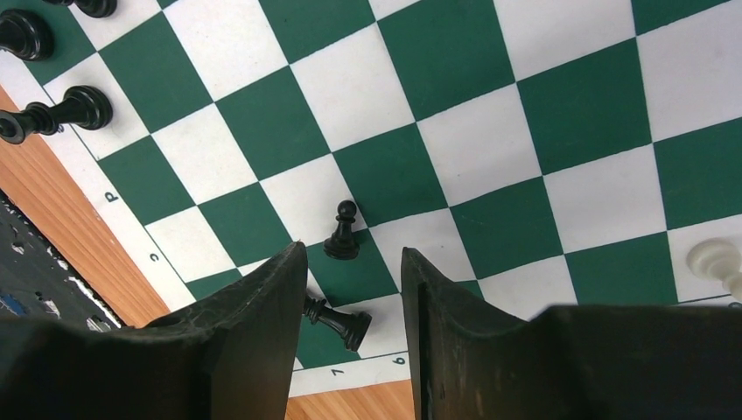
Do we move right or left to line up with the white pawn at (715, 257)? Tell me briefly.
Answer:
Going by the photo, right.
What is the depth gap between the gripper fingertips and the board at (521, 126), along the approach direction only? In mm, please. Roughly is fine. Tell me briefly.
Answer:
Roughly 28 millimeters ahead of the tips.
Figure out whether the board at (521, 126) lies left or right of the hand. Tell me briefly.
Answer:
Right, that's it.
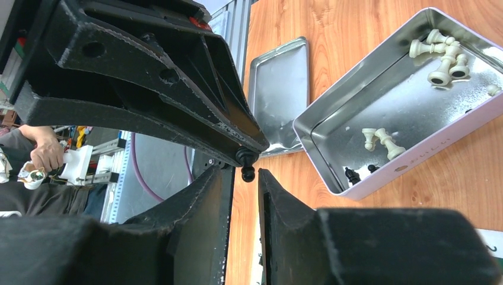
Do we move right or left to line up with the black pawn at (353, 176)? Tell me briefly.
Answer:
Going by the photo, right.
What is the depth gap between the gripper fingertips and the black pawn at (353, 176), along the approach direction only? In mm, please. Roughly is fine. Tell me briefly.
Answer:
Roughly 77 millimeters ahead of the tips.
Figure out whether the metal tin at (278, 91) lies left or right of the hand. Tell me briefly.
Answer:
Right, that's it.
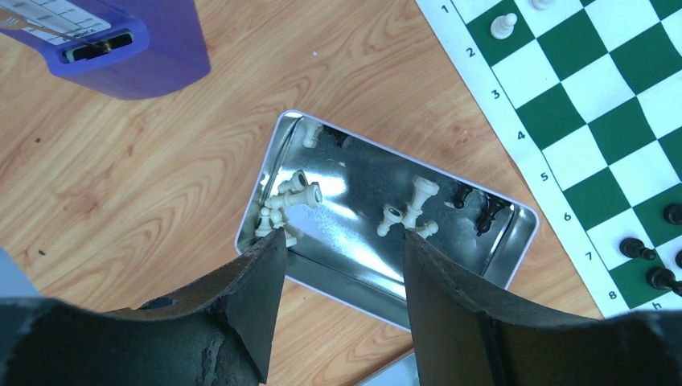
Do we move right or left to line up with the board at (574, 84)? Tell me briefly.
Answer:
Going by the photo, right.
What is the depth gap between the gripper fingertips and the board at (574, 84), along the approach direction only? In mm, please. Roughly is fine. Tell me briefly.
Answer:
Roughly 146 millimeters ahead of the tips.
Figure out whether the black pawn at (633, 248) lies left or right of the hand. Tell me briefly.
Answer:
Right, that's it.
